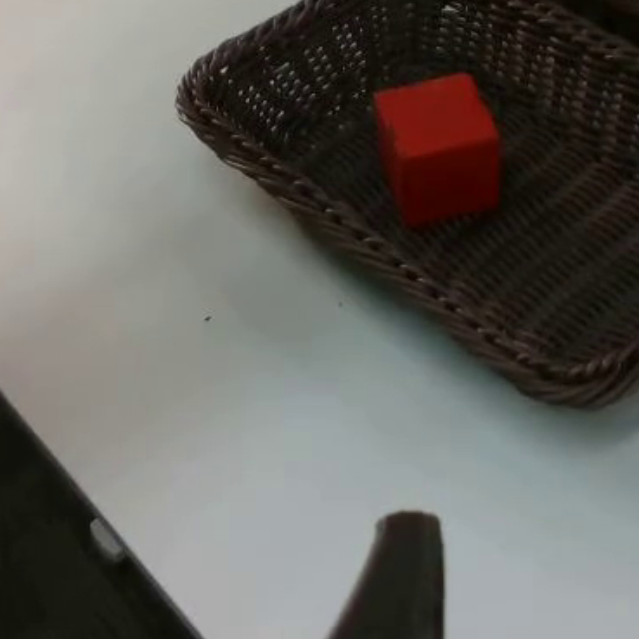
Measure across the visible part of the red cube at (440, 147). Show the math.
True span ≈ 6.8 cm
Endpoints: (425, 82), (456, 216)
Apparent span = √((456 - 425)² + (216 - 82)²) = 138 px
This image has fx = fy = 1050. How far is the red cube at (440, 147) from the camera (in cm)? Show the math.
Distance = focal length × true span / apparent span = 1050 × 6.8 / 138 = 51.7 cm
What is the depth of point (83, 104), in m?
0.636
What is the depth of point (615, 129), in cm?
54.7
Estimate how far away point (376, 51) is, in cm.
60.9
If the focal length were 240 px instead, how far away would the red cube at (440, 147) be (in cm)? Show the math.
Distance = focal length × true span / apparent span = 240 × 6.8 / 138 = 11.8 cm
